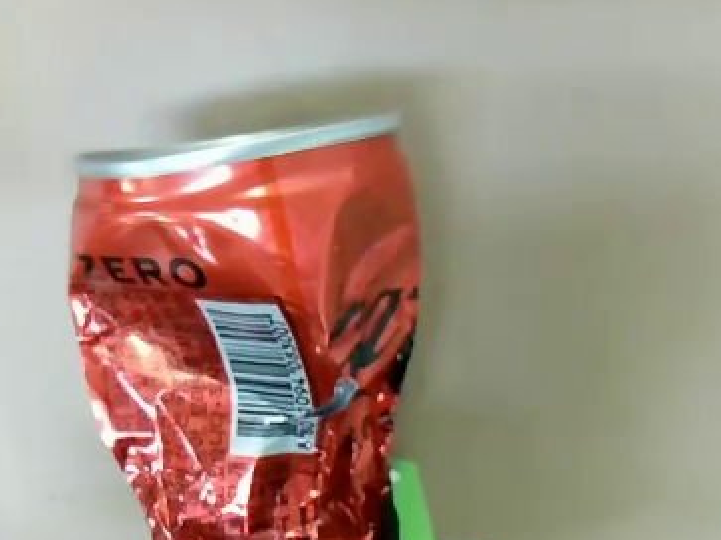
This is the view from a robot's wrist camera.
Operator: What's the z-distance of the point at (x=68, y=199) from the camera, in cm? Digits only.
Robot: 14
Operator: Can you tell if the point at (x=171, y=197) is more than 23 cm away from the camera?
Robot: no
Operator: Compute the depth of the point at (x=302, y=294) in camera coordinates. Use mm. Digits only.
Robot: 99
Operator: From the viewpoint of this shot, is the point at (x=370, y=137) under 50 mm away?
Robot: no
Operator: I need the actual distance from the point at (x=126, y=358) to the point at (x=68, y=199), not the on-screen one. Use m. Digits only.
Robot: 0.06
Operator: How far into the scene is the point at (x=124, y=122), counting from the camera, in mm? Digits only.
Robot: 138
